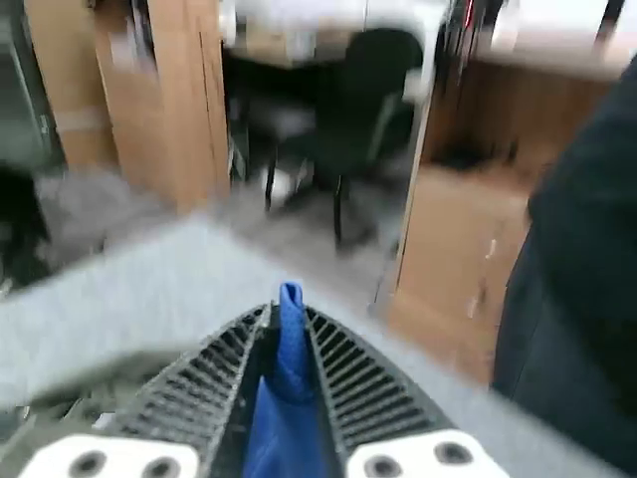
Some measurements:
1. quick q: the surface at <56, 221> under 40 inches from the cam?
No
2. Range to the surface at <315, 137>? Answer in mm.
1879 millimetres
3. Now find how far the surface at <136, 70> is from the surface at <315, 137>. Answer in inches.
32.8 inches
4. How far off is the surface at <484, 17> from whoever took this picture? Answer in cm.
101.2 centimetres
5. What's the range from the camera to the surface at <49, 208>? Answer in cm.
217.2 centimetres
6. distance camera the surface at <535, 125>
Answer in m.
1.012 metres
